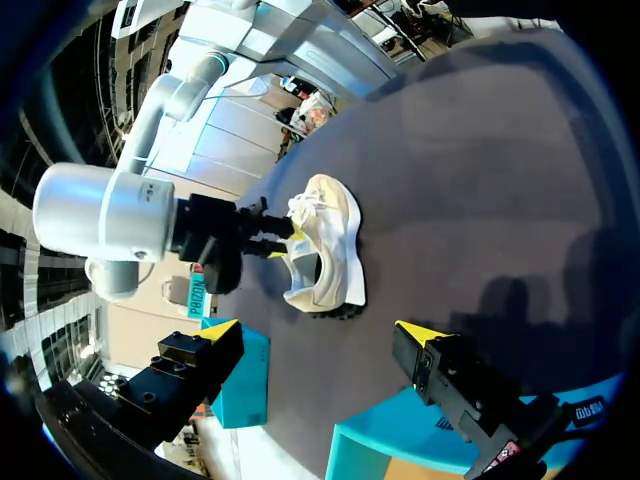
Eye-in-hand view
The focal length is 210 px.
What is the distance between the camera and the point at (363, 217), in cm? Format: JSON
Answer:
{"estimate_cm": 37.9}
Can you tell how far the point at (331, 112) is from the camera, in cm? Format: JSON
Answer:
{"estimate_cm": 202.3}
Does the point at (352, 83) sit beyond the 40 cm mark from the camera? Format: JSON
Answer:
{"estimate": true}
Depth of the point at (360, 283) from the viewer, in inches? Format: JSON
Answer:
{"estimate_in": 13.2}
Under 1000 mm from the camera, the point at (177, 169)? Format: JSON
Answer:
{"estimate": false}
